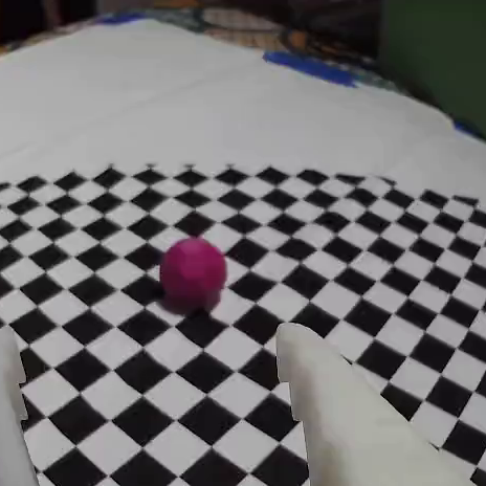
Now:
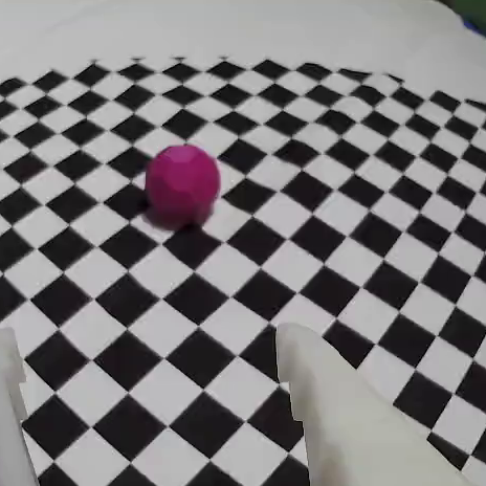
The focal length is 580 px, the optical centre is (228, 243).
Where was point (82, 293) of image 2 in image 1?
[102, 365]
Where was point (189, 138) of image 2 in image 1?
[198, 236]
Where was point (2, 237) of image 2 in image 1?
[28, 315]
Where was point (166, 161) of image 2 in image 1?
[177, 252]
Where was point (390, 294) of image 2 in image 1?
[380, 367]
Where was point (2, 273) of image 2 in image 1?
[28, 345]
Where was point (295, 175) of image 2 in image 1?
[295, 268]
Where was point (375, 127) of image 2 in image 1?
[368, 225]
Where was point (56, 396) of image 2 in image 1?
[76, 449]
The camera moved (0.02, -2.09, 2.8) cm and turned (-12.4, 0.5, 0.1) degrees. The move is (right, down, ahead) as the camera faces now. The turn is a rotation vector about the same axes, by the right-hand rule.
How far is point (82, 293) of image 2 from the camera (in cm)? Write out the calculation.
Match in image 1: (102, 365)
Lens distortion: too large to triangulate
Depth by eye ≈ 23.3 cm
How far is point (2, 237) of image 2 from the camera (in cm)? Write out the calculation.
Match in image 1: (28, 315)
Lens distortion: too large to triangulate
Depth by eye ≈ 25.1 cm
